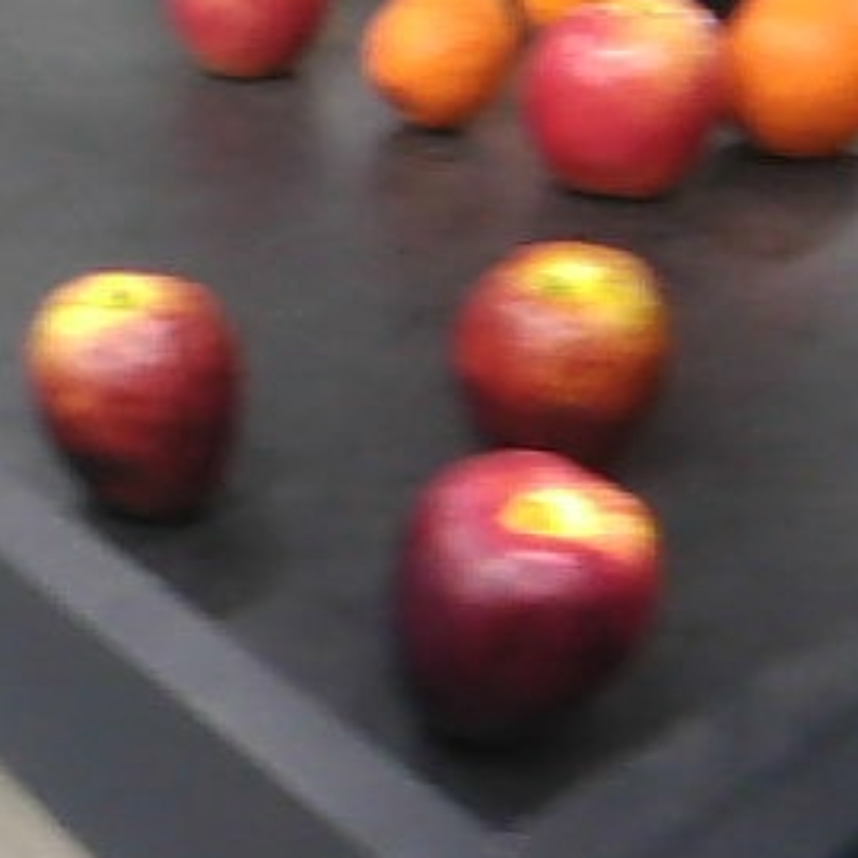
Query: If this photo were flipped upside down, would the dark red apple at (627, 84) appear above the glossy red apple at (525, 570)?
Result: No
Query: Which would a vertical shutter slit moving right-to-left across the frame expose first, the dark red apple at (627, 84) or the round orange at (818, 42)?
Result: The round orange
Query: In a camera frame with z pointing forward, is the z-offset from the glossy red apple at (525, 570) to the dark red apple at (627, 84) positive or negative?
Result: Positive
Query: From the camera's view, does putting your hand on the left side of the dark red apple at (627, 84) and pushing move the dark red apple at (627, 84) toward the round orange at (818, 42)?
Result: Yes
Query: Measuring distance in pixels from the image's bottom edge, which of the dark red apple at (627, 84) or the glossy red apple at (525, 570) is closer?
Result: The glossy red apple
